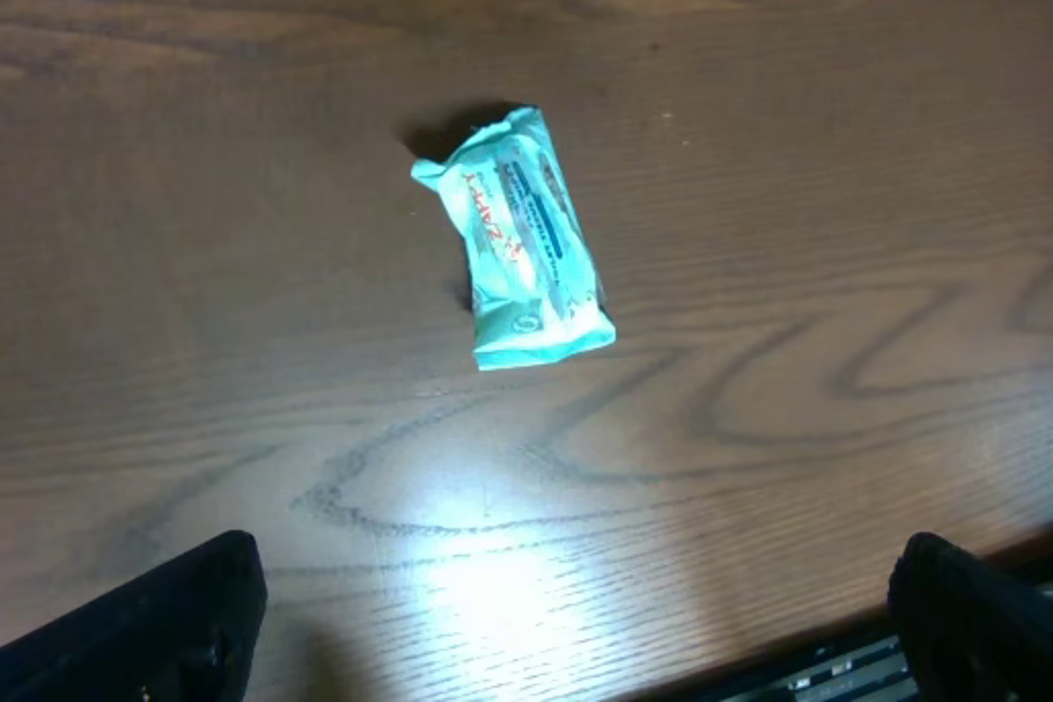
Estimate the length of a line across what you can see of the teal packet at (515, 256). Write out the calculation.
Real size ≈ 11.2 cm
Edge pixels: (474, 136), (551, 361)
Apparent size = √((551 - 474)² + (361 - 136)²) = 238 px
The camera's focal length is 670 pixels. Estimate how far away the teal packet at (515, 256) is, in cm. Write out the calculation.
Distance = focal length · real size / apparent size = 670 · 11.2 / 238 = 31.5 cm
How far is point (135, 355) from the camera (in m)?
0.31
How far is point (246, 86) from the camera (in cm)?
30.6
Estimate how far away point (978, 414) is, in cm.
44.0
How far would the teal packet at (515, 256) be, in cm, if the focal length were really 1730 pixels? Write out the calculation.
Distance = focal length · real size / apparent size = 1730 · 11.2 / 238 = 81.4 cm
